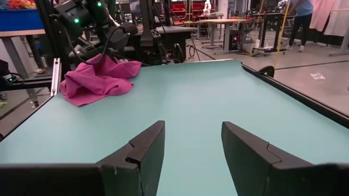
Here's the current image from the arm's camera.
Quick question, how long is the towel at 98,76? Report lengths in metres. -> about 0.288 metres
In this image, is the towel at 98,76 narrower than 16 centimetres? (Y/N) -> Y
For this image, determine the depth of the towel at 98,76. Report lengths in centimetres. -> about 60.1 centimetres
